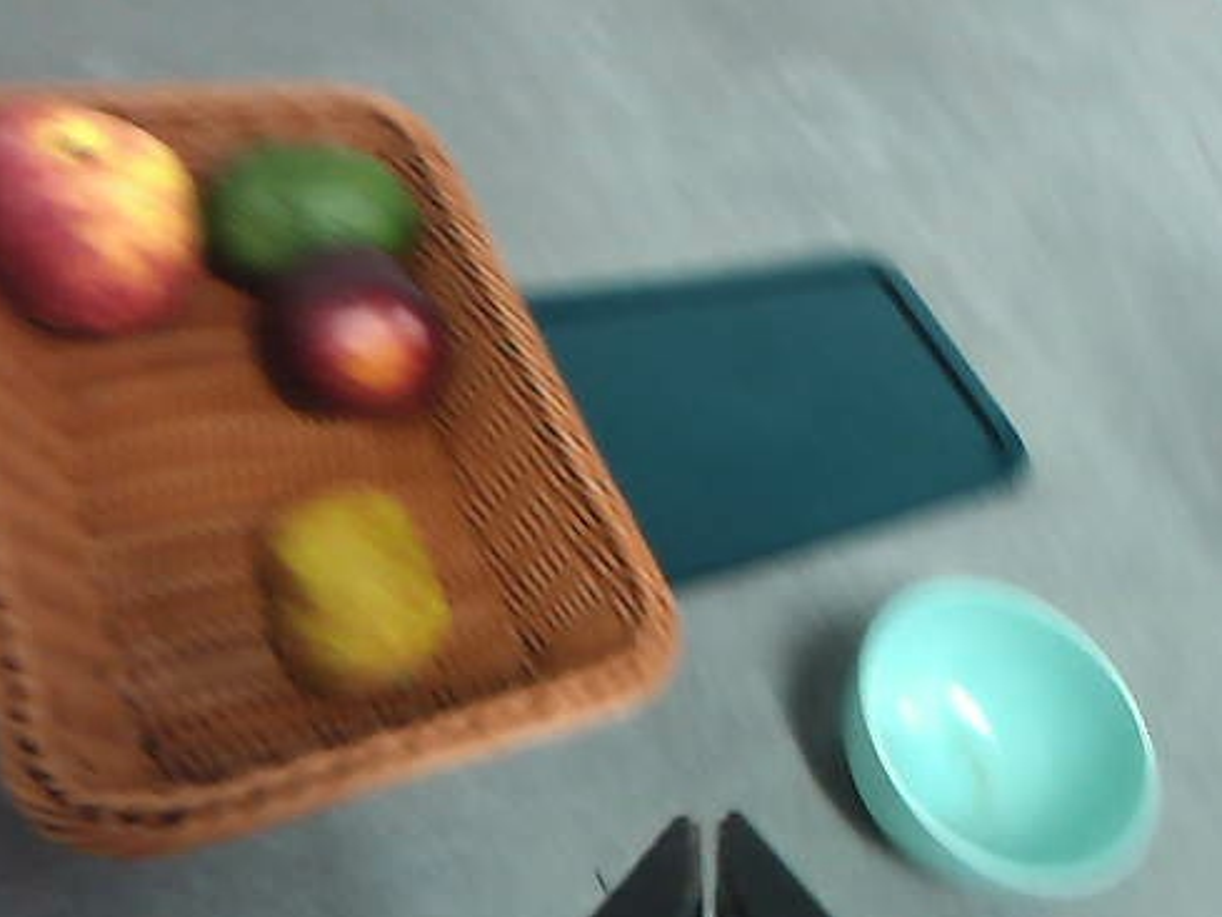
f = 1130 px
d(the green fruit at x=283, y=206, the apple at x=78, y=198) = 7 centimetres.
closest to lens, the wicker basket at x=111, y=473 or the bowl at x=1000, y=748 = The wicker basket.
distance the bowl at x=1000, y=748 to the wicker basket at x=111, y=473 = 36 centimetres.
width of the bowl at x=1000, y=748 = 12 centimetres.
